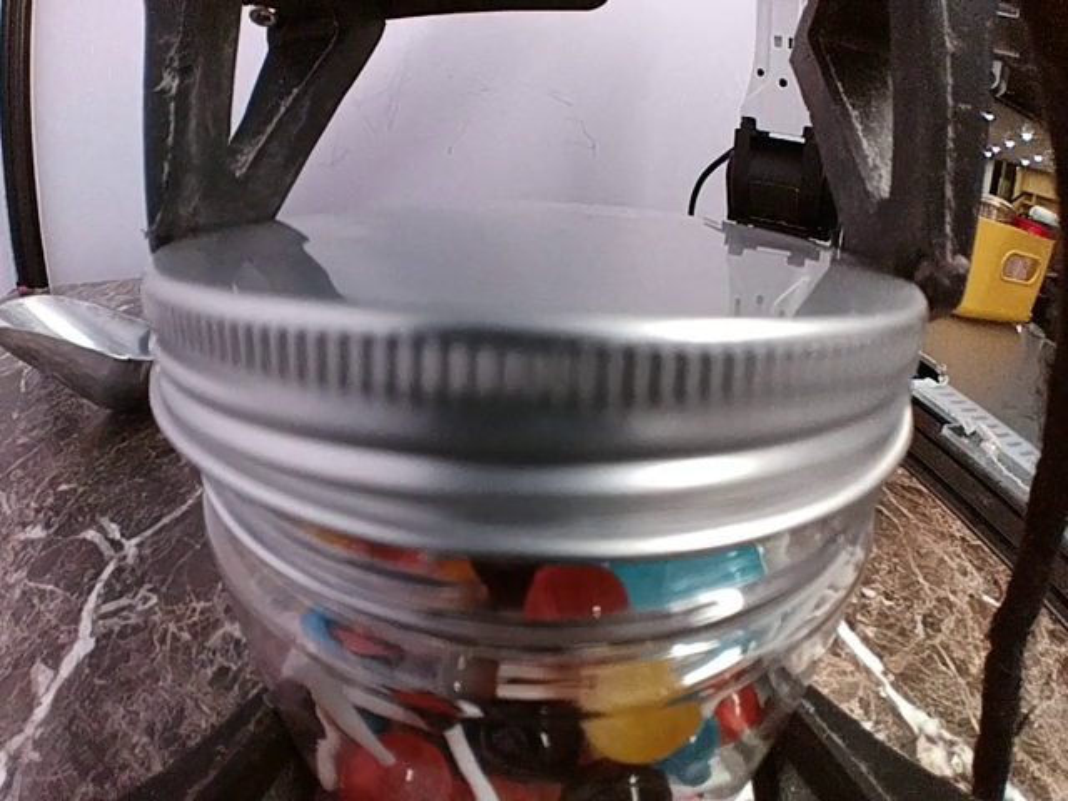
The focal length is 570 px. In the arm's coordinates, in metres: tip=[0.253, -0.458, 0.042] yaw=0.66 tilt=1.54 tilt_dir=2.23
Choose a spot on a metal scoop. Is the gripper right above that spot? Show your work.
Metal scoop: at (90, 346)
Spot straight below the gripper: (523, 787)
Offset right in the picture ~ -0.200 m
Offset up in the picture ~ 0.140 m
Picture right, in the arm's axes = (cos(yaw), sin(yaw)) = (cos(0.66), sin(0.66)) = (0.790, 0.613)
Picture up, in the arm's axes = (-sin(yaw), cos(yaw)) = (-0.613, 0.790)
Move = offset right * picture right + offset up * picture up = -0.200 * (0.790, 0.613) + 0.140 * (-0.613, 0.790) = (-0.244, -0.012) m
Target = tip + move = (0.253, -0.458) + (-0.244, -0.012) = (0.009, -0.470) m
Length of the move = sqrt((-0.244)**2 + (-0.012)**2) = 0.244 m
Lined up (within 0.02 m)? 0.244 >= 0.02, so no
